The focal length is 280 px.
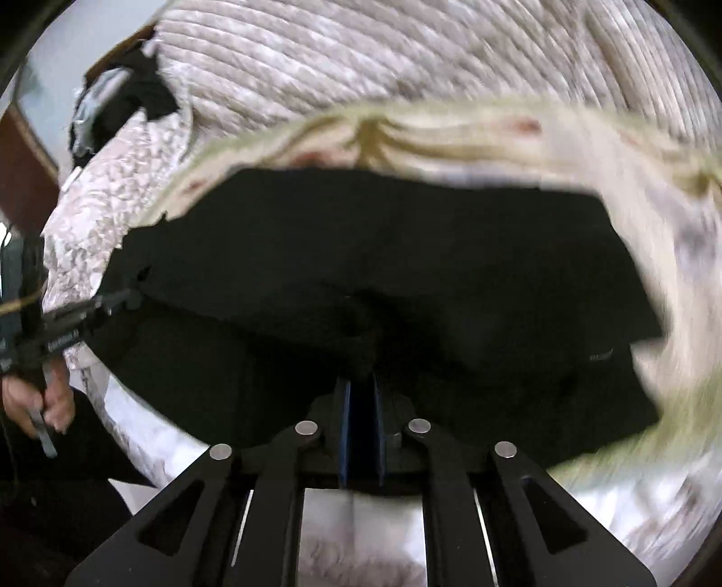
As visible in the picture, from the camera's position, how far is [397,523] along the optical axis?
4.56 inches

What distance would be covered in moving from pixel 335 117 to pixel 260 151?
5.21 inches

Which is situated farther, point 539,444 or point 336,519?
point 336,519

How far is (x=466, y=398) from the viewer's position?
0.11 meters

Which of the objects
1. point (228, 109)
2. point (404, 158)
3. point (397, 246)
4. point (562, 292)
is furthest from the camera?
point (228, 109)

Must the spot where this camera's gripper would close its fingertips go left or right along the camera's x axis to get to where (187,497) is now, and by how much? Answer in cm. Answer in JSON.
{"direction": "left", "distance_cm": 4.2}

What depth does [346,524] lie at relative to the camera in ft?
0.39

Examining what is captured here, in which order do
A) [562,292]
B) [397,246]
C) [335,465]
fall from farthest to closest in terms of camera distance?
[397,246] > [562,292] > [335,465]

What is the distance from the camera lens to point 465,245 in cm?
14.6

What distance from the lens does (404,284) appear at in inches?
5.51

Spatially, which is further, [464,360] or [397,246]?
[397,246]

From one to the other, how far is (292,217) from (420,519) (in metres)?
0.20

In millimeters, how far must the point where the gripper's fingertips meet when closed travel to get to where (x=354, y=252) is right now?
69

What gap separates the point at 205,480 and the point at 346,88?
20.61 inches

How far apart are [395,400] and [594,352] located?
0.351 ft

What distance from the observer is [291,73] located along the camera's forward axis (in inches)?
14.36

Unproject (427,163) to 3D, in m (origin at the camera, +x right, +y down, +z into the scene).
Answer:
(0.069, -0.142, 0.251)

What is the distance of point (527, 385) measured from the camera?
4.30 inches

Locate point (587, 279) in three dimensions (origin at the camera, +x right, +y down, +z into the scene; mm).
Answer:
(125, -13, 114)

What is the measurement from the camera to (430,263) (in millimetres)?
145

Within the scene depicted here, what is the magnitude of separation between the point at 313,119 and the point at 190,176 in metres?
0.25

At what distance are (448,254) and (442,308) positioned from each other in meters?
0.03

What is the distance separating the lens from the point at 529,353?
0.11 m

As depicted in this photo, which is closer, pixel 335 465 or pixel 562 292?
pixel 335 465

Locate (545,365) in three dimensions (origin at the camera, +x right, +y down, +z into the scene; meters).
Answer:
(0.089, 0.030, 0.109)

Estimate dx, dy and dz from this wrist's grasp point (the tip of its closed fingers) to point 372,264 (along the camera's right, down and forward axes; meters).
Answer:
(0.006, -0.057, 0.020)

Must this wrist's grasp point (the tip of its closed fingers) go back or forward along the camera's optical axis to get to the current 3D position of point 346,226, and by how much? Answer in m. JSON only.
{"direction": "forward", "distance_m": 0.032}
